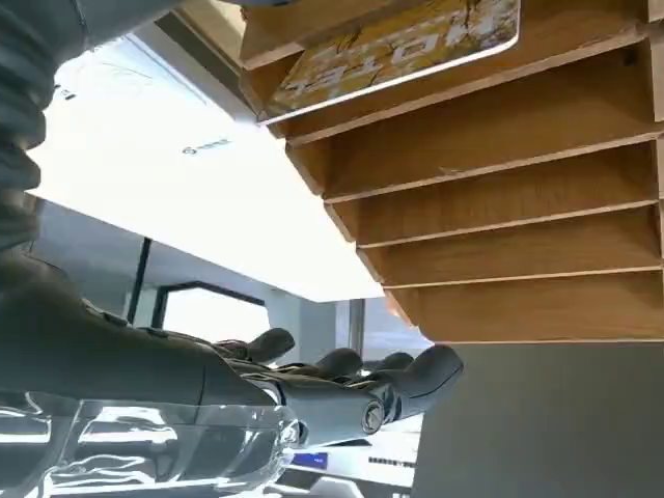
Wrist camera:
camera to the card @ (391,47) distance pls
88mm

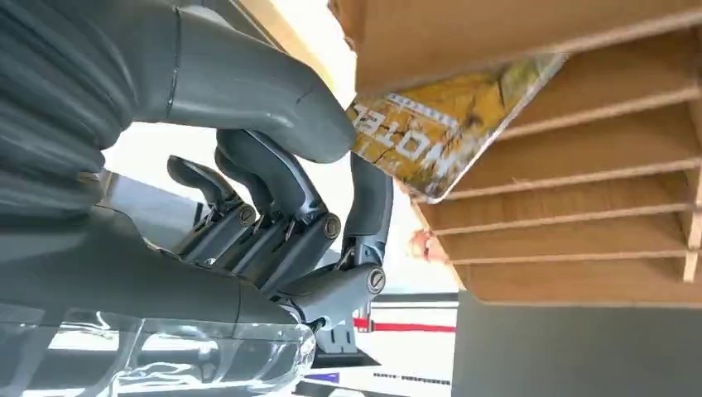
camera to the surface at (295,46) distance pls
203mm

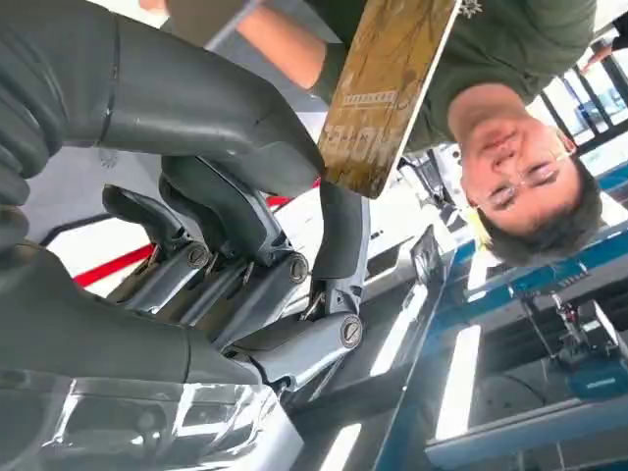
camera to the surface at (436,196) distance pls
2103mm

